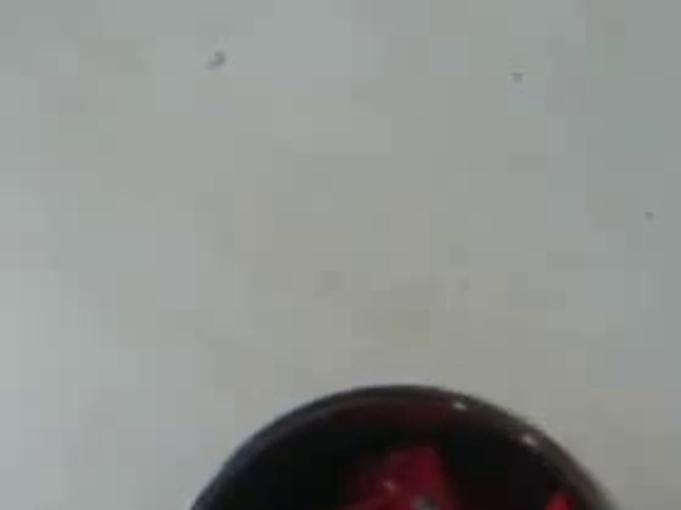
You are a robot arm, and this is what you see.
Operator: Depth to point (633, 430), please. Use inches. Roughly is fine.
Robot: 9 in
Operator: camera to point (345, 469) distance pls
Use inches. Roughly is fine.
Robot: 7 in
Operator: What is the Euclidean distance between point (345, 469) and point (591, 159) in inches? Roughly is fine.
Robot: 5 in
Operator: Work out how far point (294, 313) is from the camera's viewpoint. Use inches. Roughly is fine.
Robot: 10 in
